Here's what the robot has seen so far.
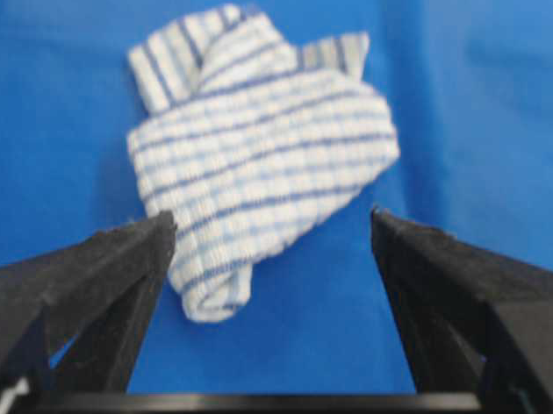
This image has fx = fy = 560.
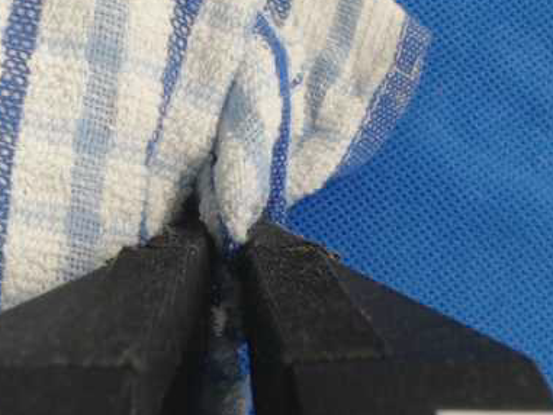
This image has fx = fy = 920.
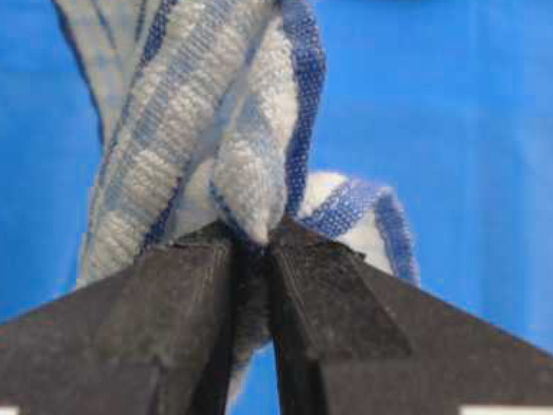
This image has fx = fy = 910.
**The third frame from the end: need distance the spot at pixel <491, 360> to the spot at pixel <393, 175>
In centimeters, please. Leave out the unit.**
25.9

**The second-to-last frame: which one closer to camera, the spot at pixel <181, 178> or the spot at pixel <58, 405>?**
spot at pixel <58, 405>

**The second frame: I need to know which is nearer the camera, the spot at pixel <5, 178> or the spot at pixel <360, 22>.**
spot at pixel <5, 178>

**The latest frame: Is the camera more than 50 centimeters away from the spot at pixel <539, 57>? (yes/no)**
yes

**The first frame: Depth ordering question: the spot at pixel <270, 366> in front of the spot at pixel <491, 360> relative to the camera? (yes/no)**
no

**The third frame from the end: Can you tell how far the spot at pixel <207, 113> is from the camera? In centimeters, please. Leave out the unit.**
30.6

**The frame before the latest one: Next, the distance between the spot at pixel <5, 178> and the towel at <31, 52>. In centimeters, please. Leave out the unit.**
1.8

